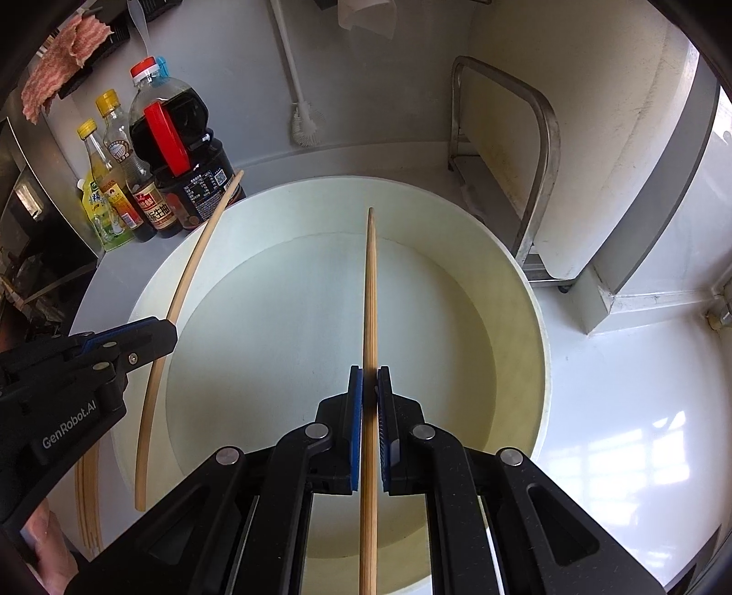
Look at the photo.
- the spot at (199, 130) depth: 233 millimetres
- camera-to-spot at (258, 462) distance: 66 millimetres
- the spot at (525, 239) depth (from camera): 171 millimetres
